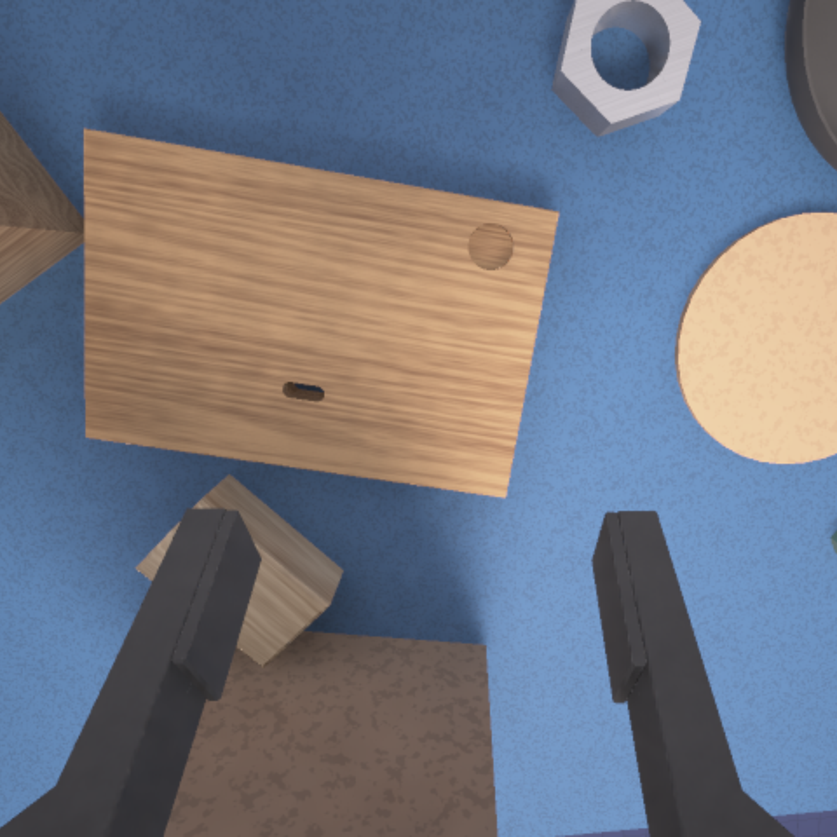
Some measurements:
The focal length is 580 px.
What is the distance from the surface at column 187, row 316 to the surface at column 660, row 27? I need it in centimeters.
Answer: 18 cm
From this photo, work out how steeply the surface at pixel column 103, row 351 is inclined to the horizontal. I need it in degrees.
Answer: 0°
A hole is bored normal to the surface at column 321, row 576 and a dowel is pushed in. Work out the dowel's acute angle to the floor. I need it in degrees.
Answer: 0°
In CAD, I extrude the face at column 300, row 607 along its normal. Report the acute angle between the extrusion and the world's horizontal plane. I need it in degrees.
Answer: 90°
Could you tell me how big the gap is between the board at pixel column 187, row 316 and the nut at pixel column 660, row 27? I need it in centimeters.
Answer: 3 cm
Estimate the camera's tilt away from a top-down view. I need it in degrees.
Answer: 15°
